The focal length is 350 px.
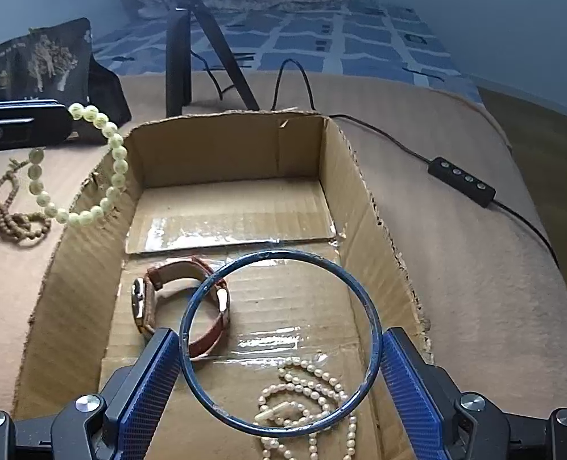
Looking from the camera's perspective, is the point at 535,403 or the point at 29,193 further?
the point at 29,193

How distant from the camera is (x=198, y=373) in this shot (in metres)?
0.177

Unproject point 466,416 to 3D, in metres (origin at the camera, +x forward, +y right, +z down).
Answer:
(0.064, 0.042, 0.042)

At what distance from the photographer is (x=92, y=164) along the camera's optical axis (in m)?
0.333

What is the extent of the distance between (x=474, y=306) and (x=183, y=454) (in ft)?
0.660

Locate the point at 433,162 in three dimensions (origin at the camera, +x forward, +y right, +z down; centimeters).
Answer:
(31.2, 14.5, -6.6)

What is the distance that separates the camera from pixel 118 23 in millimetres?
942

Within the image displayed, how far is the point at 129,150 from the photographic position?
253 millimetres

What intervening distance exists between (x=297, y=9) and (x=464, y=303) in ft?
3.320

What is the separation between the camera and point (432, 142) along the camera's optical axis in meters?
0.358

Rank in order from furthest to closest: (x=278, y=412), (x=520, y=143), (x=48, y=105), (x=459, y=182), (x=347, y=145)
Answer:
(x=520, y=143), (x=459, y=182), (x=347, y=145), (x=278, y=412), (x=48, y=105)

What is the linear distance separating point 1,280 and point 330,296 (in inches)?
10.48

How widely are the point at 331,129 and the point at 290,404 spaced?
0.191m

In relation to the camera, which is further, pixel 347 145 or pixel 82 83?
pixel 82 83

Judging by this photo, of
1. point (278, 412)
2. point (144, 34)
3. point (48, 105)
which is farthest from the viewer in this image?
point (144, 34)

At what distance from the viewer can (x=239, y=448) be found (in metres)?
0.147

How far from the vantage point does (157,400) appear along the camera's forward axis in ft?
0.282

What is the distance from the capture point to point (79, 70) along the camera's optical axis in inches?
12.15

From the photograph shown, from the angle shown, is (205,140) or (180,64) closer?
(205,140)

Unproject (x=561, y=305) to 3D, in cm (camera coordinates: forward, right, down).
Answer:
(21.1, 22.3, 5.9)

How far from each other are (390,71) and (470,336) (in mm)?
493

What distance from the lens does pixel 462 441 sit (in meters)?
0.060

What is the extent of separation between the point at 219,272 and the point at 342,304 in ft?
0.341
